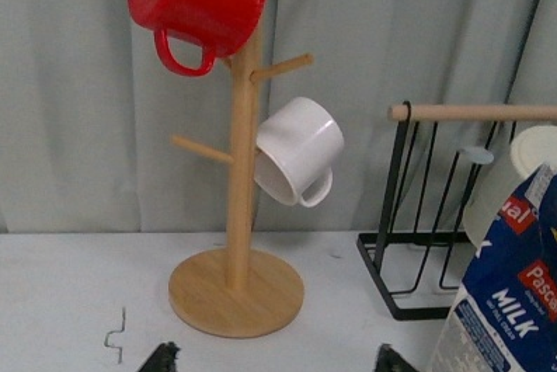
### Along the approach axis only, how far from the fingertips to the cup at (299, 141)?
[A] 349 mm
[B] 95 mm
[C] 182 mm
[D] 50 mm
[A]

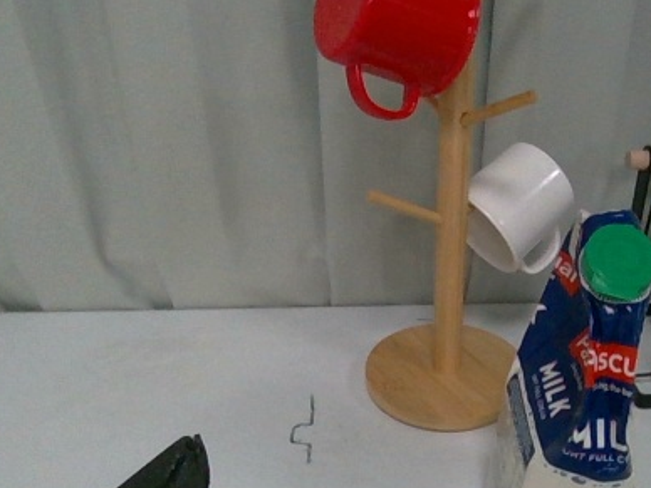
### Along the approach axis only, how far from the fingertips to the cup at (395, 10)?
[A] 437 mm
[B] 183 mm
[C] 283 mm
[C]

